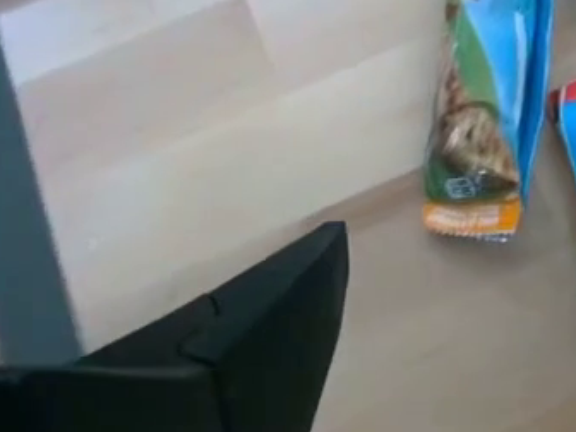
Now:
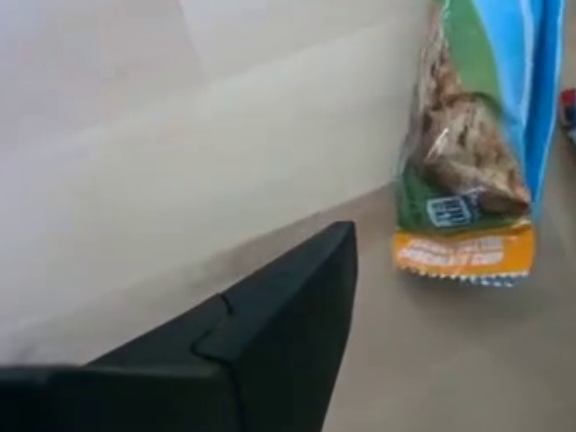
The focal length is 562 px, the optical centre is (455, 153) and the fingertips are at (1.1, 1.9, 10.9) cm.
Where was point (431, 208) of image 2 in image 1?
[449, 185]
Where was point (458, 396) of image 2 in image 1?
[468, 320]
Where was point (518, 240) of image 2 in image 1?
[510, 208]
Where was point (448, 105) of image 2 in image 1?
[458, 111]
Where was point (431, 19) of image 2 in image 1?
[444, 46]
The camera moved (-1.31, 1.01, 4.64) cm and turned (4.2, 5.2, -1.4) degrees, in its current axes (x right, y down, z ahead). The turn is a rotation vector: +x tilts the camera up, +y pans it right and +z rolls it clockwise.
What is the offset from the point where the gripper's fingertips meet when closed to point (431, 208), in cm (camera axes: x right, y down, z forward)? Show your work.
In image 1: (449, 185)
Lens distortion: small
With the camera's turn undone = (449, 185) rotated by (-4.2, -5.2, 1.4) degrees = (396, 226)
Disparity in x = 396 - 431 = -35 px
Pixels from centre = 396 - 455 = -59 px
Depth = (focal length * move right - pixels from centre * move ahead) / disparity = (562 * (-1.31) - (-59) * 4.64) / (-35) = (-736.22 - (-273.76)) / (-35) = -462.46 / (-35) = 13.2 cm
Right of the camera = (x - centre x) * depth / focal length = (431 - 455) * 13.2 / 562 = -0.6 cm
Down from the camera = (y - centre y) * depth / focal length = (208 - 153) * 13.2 / 562 = 1.3 cm
Offset = (right, down, depth) - fingertips = (-0.6, 1.3, 13.2) - (1.1, 1.9, 10.9) = (-1.7, -0.6, 2.3) cm
Between the fingers? no
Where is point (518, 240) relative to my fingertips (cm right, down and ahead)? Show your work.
In image 1: (510, 208)
Lens distortion: small
With the camera's turn undone = (510, 208) rotated by (-4.2, -5.2, 1.4) degrees = (457, 250)
Disparity in x = 457 - 518 = -61 px
Pixels from centre = 457 - 455 = 2 px
Depth = (focal length * move right - pixels from centre * move ahead) / disparity = (562 * (-1.31) - 2 * 4.64) / (-61) = (-736.22 - 9.28) / (-61) = -745.5 / (-61) = 12.2 cm
Right of the camera = (x - centre x) * depth / focal length = (518 - 455) * 12.2 / 562 = 1.4 cm
Down from the camera = (y - centre y) * depth / focal length = (240 - 153) * 12.2 / 562 = 1.9 cm
Offset = (right, down, depth) - fingertips = (1.4, 1.9, 12.2) - (1.1, 1.9, 10.9) = (0.3, 0.0, 1.3) cm
Between the fingers? maybe
